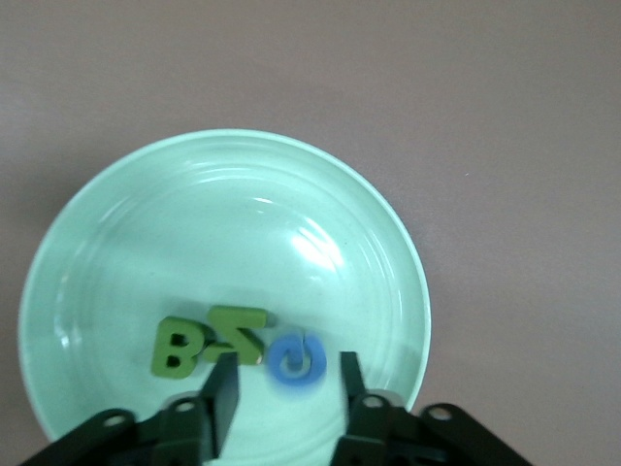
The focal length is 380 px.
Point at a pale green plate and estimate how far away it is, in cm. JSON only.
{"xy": [236, 217], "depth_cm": 19.6}
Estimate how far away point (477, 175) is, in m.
0.215
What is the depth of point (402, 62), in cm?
20.7
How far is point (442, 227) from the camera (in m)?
0.214
